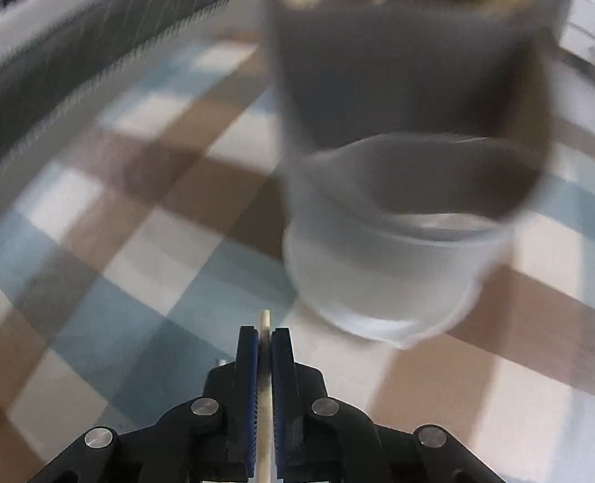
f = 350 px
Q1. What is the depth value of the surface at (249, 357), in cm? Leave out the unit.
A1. 10.2

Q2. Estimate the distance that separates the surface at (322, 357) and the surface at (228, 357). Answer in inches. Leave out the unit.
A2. 1.9

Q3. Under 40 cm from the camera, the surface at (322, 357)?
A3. Yes.

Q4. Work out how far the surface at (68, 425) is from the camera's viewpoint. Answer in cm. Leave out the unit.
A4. 14.4

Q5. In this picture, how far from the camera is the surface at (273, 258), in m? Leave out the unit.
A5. 0.202

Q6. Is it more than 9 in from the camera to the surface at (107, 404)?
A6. No.

